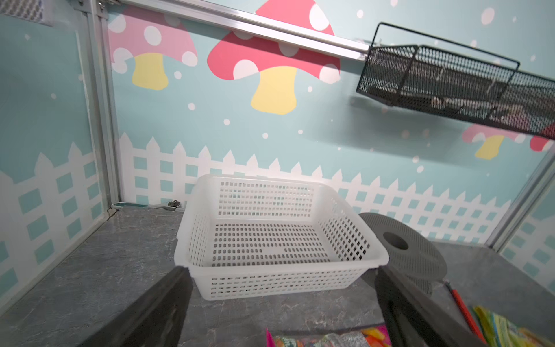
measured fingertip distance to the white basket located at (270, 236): 40.0 centimeters.
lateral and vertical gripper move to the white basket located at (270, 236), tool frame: Left 2.4 centimeters, down 27.0 centimeters.
